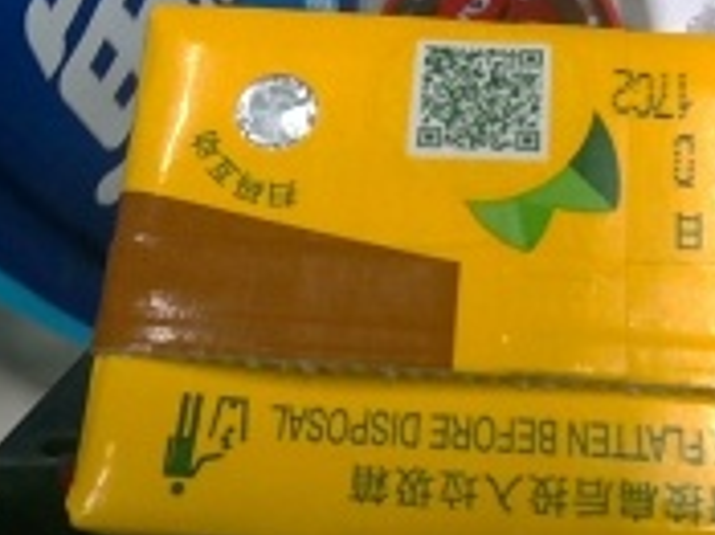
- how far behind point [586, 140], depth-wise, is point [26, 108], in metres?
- about 0.066 meters
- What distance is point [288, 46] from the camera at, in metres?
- about 0.079 meters
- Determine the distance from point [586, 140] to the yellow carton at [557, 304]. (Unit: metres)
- about 0.015 meters
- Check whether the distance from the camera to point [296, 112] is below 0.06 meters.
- no
